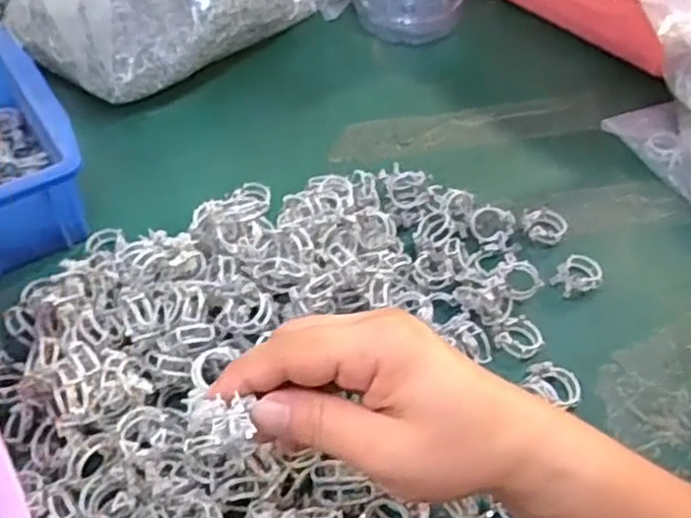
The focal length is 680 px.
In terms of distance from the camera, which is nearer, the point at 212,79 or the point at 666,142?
the point at 666,142

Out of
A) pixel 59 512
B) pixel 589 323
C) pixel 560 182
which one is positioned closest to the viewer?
pixel 59 512

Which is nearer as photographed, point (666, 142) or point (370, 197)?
point (370, 197)

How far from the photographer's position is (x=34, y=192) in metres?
0.414

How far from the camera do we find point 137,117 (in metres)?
0.555

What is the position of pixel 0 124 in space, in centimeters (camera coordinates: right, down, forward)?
(-25.2, -9.8, 49.8)

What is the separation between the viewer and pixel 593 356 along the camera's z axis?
42.0 centimetres

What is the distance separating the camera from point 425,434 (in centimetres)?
24.0

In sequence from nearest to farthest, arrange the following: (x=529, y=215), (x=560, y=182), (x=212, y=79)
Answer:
(x=529, y=215) → (x=560, y=182) → (x=212, y=79)

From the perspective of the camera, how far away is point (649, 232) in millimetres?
475

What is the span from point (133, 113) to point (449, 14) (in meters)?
0.293

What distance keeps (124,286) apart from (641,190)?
14.73 inches

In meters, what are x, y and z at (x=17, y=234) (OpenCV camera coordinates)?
(-0.205, -0.015, 0.426)

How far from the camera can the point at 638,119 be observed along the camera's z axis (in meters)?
0.541

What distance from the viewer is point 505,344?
41.2 centimetres

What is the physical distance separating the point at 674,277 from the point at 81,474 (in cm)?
37.7

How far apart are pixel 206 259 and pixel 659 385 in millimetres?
283

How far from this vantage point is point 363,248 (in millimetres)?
427

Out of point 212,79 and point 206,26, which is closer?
point 206,26

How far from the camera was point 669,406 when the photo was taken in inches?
15.79

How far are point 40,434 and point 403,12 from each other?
0.463 m

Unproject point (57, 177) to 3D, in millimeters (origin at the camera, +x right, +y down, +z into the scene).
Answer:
(-176, -50, 417)

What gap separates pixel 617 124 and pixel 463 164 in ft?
0.439
